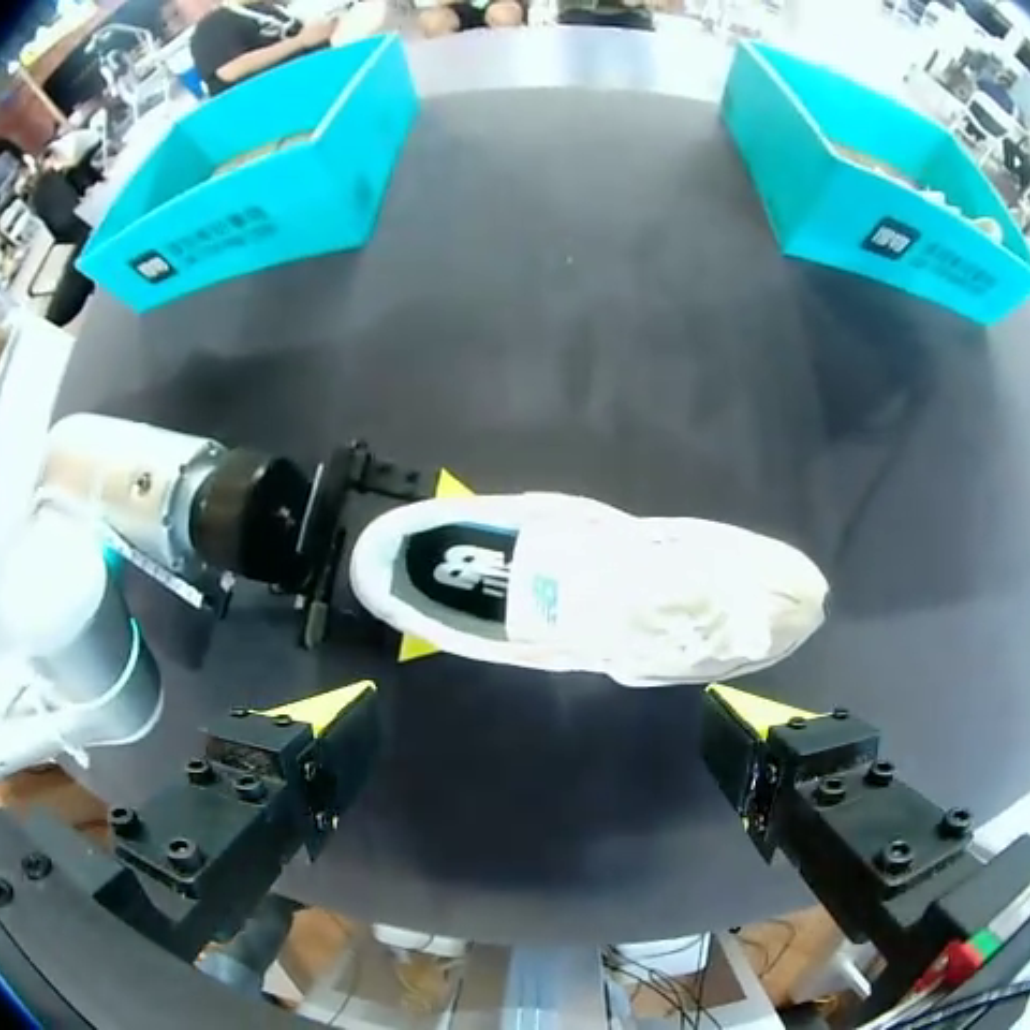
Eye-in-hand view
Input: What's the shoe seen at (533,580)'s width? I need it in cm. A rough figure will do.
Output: 9 cm
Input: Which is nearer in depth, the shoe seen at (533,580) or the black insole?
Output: The shoe
